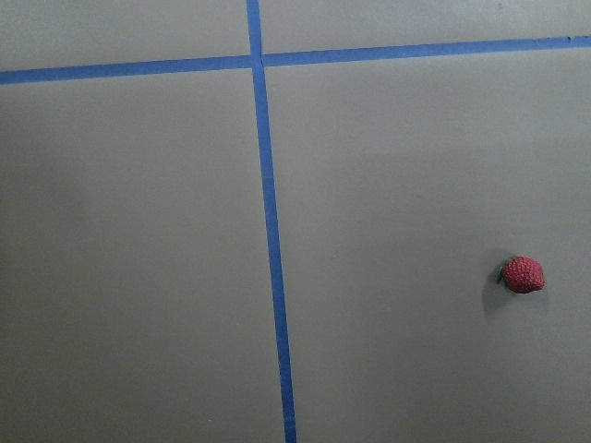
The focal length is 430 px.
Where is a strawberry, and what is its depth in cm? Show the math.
Pixel: (522, 272)
Opposite edges: (522, 257), (522, 293)
Span in the image = 293 - 257 = 36 px
Real span: about 2.9 cm
Depth = focal length * real span / span in the image = 430 * 2.9 / 36 = 34.6 cm
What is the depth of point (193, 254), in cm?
35.0
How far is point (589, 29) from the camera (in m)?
0.362
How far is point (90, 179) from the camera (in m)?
0.339
